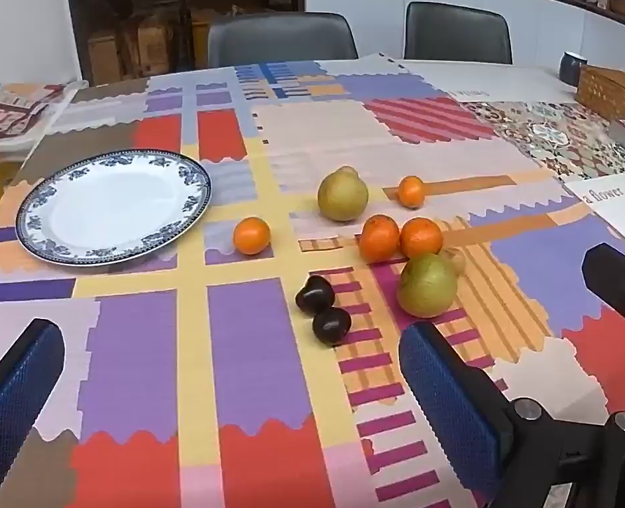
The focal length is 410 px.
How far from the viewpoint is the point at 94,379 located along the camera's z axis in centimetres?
25.0

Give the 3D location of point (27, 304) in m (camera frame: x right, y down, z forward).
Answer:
(-0.242, 0.051, 0.288)

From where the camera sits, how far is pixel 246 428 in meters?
0.240

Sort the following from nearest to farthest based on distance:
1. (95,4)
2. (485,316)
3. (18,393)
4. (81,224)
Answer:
1. (18,393)
2. (485,316)
3. (81,224)
4. (95,4)

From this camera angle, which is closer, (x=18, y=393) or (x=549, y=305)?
(x=18, y=393)

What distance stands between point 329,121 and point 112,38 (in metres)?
1.159

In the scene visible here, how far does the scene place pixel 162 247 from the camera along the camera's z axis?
1.121 feet

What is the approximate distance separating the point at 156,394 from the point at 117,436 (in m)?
0.041

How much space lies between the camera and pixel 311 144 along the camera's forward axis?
532mm

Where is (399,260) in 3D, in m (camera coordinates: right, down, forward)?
(0.080, 0.007, 0.367)

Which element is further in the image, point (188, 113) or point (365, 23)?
point (365, 23)

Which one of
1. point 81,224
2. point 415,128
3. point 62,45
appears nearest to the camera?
point 81,224

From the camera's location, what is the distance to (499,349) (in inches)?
11.65

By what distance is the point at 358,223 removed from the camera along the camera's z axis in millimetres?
405

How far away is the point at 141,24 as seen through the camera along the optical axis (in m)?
1.279

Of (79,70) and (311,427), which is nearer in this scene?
(311,427)

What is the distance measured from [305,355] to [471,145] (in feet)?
1.415

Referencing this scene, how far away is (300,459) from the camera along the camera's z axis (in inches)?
8.96

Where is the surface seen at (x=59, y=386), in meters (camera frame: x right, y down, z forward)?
(-0.174, 0.101, 0.239)

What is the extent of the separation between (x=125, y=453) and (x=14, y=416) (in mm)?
178

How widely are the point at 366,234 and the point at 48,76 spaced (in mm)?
1778

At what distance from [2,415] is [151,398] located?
19.9 cm

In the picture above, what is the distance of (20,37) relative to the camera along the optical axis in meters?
1.242
